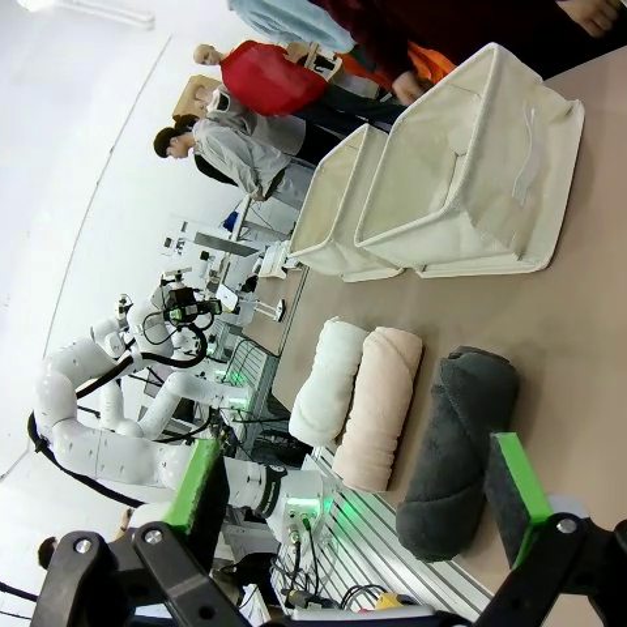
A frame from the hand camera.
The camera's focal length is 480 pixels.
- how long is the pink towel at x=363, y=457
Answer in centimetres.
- about 21.4 centimeters
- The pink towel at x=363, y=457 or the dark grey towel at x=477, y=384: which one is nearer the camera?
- the dark grey towel
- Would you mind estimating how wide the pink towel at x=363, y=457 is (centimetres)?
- about 6.9 centimeters
